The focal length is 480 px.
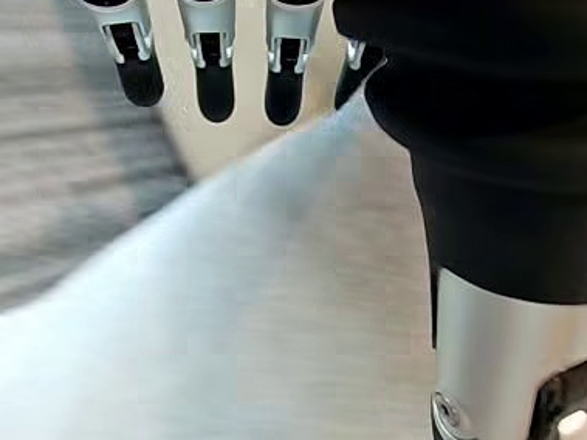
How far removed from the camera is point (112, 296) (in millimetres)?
274

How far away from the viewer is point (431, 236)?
67mm

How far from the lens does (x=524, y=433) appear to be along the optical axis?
2.89 inches

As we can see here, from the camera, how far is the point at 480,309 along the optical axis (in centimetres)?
6.5

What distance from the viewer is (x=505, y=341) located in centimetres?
6.5

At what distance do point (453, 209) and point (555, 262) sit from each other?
0.012 m

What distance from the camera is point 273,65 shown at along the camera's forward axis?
0.162 m

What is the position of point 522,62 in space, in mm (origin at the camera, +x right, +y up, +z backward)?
(23, 16, -51)

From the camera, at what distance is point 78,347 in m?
0.258

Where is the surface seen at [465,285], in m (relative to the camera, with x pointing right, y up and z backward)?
(0.022, -0.008, -0.065)

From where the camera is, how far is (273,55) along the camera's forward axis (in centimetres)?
15.7

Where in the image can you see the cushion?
[206, 398]
